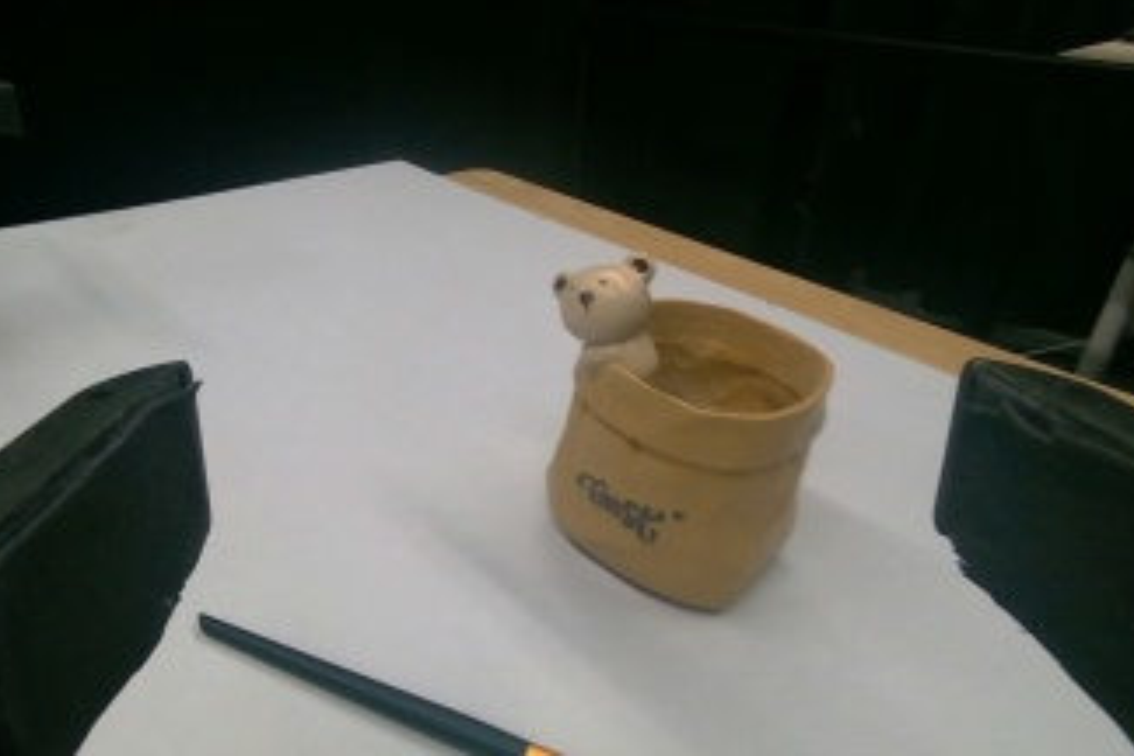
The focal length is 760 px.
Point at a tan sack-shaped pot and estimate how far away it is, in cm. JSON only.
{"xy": [687, 453], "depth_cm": 21.8}
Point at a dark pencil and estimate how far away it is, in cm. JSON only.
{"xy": [362, 691], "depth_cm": 21.0}
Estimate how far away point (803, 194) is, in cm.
159.6
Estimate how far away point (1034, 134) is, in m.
1.686
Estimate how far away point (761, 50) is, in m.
1.184
